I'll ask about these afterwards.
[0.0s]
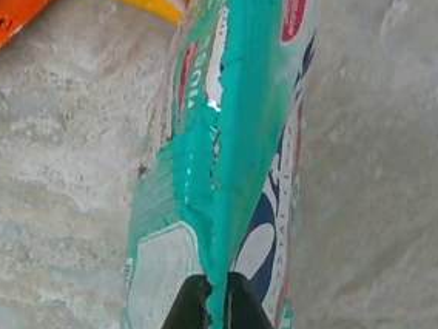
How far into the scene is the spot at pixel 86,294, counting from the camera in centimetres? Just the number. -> 23.6
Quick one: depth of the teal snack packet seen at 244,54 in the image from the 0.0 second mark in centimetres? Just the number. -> 8.5
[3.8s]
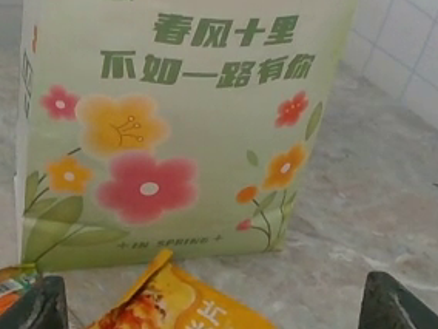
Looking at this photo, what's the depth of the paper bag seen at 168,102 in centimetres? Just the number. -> 34.7
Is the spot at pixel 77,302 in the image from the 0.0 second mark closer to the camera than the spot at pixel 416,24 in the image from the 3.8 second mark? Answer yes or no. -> yes
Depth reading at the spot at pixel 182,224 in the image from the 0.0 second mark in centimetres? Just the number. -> 9.8
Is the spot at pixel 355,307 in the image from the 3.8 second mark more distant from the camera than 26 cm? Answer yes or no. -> yes
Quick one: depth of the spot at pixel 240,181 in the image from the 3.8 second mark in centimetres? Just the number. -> 41.6
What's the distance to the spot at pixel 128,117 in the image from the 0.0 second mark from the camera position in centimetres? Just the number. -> 25.2
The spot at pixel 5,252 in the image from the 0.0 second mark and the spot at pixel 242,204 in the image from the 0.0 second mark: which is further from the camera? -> spot at pixel 5,252 in the image from the 0.0 second mark
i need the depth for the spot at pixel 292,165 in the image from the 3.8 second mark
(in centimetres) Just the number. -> 44.2
